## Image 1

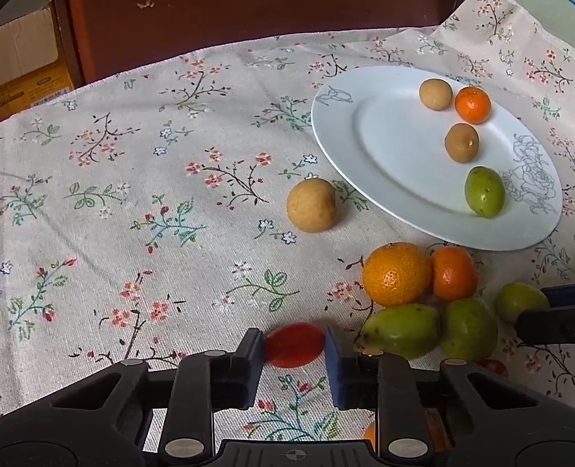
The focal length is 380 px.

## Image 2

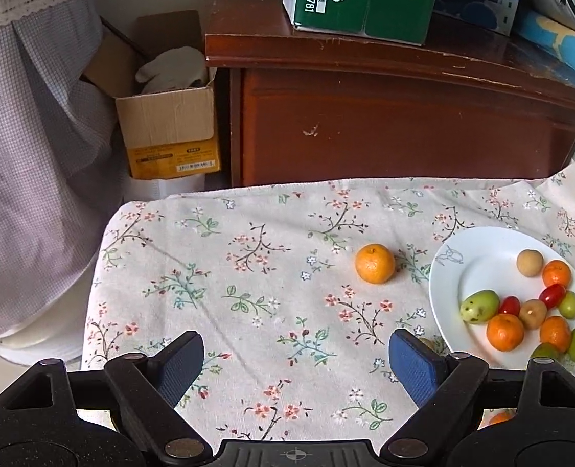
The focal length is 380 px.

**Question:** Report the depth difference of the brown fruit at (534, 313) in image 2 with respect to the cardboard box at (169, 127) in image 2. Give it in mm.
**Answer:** About -181 millimeters.

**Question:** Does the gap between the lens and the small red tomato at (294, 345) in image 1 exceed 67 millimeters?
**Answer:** Yes

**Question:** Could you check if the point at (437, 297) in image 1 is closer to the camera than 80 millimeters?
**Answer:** No

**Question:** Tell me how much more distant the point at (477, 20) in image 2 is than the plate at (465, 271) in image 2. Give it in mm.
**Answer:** The gap is 144 millimeters.

